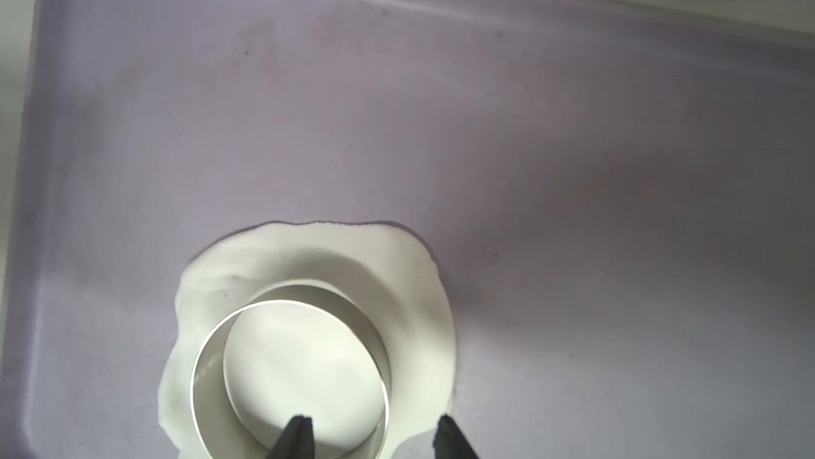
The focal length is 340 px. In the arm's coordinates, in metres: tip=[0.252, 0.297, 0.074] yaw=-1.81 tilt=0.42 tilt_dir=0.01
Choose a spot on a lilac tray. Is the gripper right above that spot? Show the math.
Lilac tray: at (607, 153)
Spot straight below the gripper: (385, 353)
Gap right in the image ~ 0.091 m
Gap up in the image ~ 0.082 m
Image right, in the arm's axes = (cos(yaw), sin(yaw)) = (cos(-1.81), sin(-1.81)) = (-0.237, -0.972)
Image up, in the arm's axes = (-sin(yaw), cos(yaw)) = (0.972, -0.237)
Move = gap right * image right + gap up * image up = 0.091 * (-0.237, -0.972) + 0.082 * (0.972, -0.237) = (0.058, -0.108) m
Goal = tip + move = (0.252, 0.297) + (0.058, -0.108) = (0.310, 0.189) m
Length of the move = sqrt(0.058**2 + (-0.108)**2) = 0.123 m
Lined up (within 0.02 m)? 0.123 >= 0.02, so no
